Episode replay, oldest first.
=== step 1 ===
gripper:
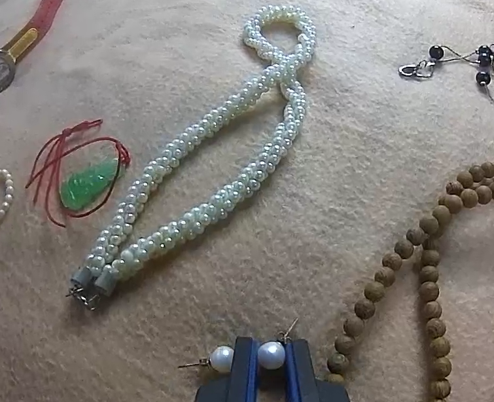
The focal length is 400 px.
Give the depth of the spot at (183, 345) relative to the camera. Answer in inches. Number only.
5

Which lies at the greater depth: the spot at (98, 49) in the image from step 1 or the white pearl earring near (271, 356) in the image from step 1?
spot at (98, 49) in the image from step 1

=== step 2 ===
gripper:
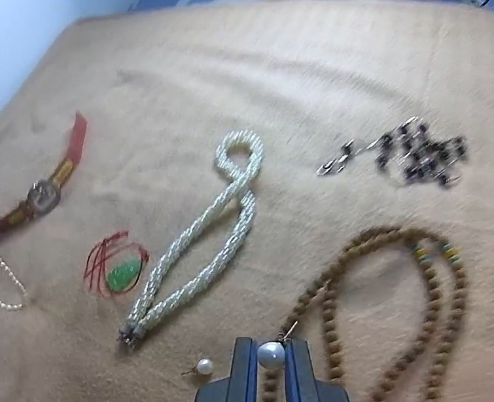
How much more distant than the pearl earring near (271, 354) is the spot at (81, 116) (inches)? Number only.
11

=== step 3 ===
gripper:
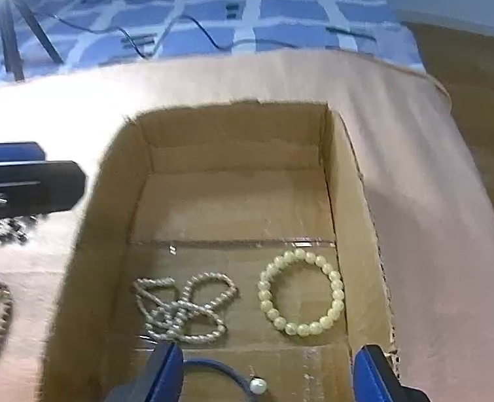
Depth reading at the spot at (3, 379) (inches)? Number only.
9

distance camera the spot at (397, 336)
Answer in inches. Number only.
9

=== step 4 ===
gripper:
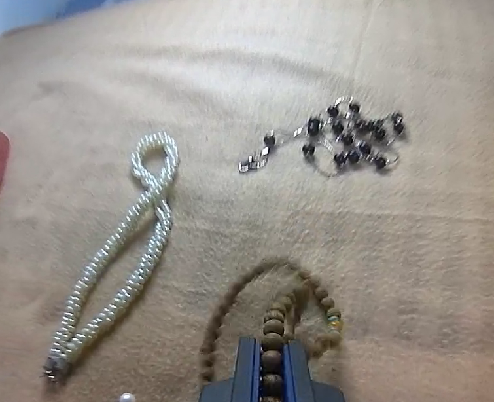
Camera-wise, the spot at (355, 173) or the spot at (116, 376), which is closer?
spot at (116, 376)

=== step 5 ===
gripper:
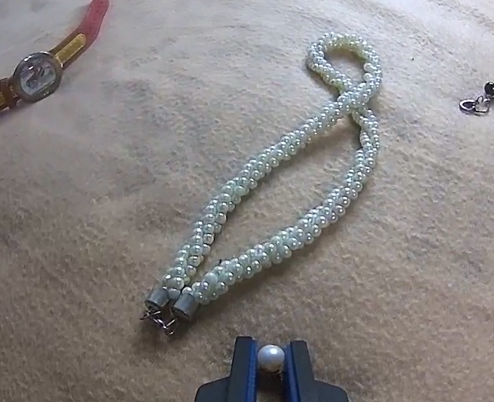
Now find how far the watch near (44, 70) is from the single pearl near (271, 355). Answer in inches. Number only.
8

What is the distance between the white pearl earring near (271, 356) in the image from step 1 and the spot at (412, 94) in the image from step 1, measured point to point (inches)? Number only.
5

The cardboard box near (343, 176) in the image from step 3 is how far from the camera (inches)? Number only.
11

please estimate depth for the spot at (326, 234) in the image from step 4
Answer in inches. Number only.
8

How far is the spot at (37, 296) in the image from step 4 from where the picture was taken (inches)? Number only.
9

